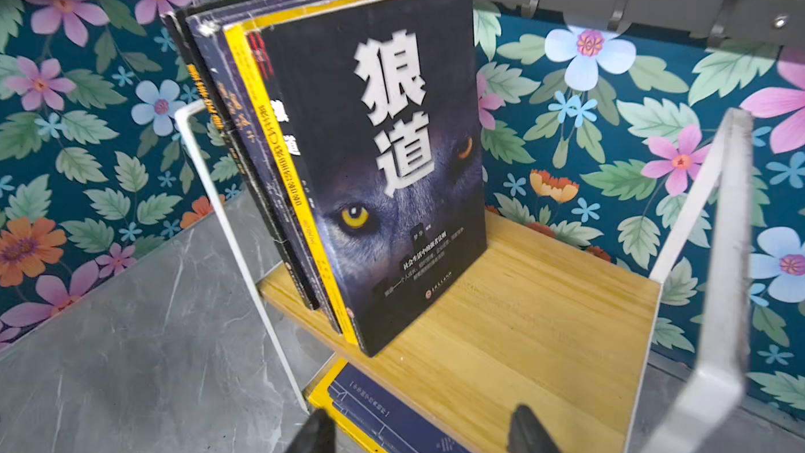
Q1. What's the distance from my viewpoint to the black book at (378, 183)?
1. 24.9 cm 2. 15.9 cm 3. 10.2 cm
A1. 1. 24.9 cm

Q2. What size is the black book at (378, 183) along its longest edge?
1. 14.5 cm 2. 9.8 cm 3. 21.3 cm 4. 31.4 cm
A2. 3. 21.3 cm

